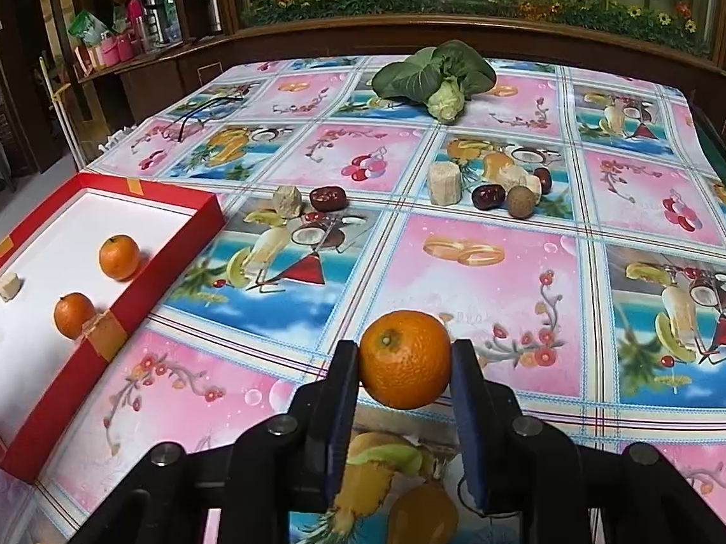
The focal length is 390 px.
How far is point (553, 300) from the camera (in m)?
0.218
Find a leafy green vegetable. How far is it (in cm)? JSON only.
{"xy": [435, 80], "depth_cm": 38.1}
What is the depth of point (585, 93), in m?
0.421
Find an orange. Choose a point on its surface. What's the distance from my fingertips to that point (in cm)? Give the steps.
Where the fingertips would meet: pixel (404, 362), depth ≈ 12.9 cm
Orange: pixel (404, 358), depth ≈ 10.6 cm
Forward = object depth − fingertip depth = 10.6 − 12.9 = -2.3 cm
Right of the fingertips ≈ 0.0 cm
Down from the fingertips ≈ -0.8 cm
Distance = √(forward² + right² + down²) = √((-2.3)² + 0.0² + (-0.8)²) = 2.4 cm
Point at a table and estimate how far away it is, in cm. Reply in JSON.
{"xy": [693, 344], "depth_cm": 18.3}
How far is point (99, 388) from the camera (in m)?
0.177
